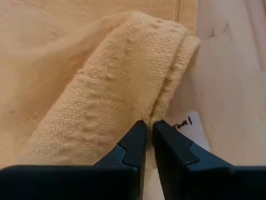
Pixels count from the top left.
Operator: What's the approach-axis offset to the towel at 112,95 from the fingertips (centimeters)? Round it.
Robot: Estimated 1 centimeter.
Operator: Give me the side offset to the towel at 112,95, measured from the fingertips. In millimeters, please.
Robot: Around 21 millimeters left.
